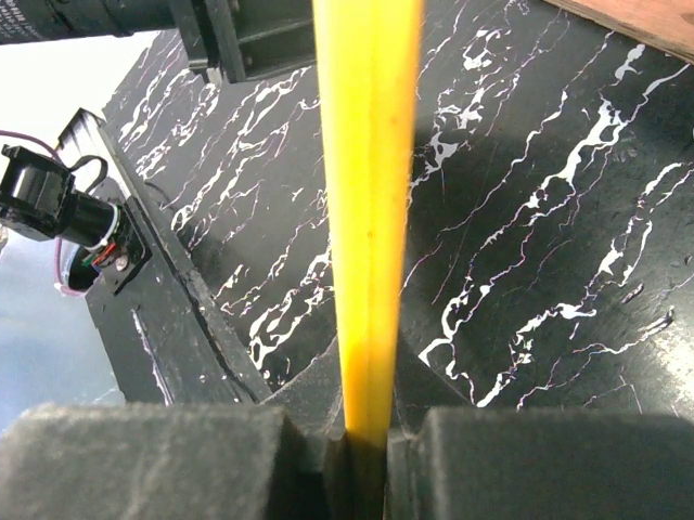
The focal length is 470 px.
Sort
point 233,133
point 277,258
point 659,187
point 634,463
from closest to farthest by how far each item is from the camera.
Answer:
point 634,463 < point 659,187 < point 277,258 < point 233,133

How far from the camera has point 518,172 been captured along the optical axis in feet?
1.08

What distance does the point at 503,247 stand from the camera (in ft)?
1.04

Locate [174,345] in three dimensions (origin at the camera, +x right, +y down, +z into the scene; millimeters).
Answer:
(-173, 86, 483)

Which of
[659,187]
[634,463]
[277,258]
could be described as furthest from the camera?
[277,258]

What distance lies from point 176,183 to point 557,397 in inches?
19.21

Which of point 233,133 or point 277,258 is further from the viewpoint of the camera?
point 233,133

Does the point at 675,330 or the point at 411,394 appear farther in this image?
the point at 675,330

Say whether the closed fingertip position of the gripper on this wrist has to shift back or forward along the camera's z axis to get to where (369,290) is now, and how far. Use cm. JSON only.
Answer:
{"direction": "back", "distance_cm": 9.1}

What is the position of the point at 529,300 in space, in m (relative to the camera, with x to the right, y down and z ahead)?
(0.118, 0.026, 0.296)

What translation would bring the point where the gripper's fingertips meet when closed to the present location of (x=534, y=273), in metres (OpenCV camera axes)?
(0.121, -0.010, 0.150)

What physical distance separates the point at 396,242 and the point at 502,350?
264 mm

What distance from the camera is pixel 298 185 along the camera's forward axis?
45.7 cm

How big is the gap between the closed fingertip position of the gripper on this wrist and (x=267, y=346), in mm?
277

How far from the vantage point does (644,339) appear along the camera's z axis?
0.827ft

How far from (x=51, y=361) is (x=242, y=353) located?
0.34 metres

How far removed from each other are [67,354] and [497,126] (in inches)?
21.97

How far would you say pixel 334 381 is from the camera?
0.09 metres

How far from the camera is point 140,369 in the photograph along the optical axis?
1.632 feet

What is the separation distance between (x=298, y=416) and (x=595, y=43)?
365 millimetres

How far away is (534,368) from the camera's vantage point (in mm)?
281

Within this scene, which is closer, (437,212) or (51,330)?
(437,212)

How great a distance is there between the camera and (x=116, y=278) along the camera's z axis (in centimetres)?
57.9

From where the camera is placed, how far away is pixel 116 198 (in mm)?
648

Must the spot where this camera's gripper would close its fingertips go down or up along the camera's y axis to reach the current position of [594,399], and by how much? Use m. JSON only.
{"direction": "down", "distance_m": 0.060}

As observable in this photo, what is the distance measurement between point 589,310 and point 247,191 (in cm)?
35.1

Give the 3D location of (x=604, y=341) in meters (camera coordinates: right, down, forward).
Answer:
(0.150, 0.048, 0.263)
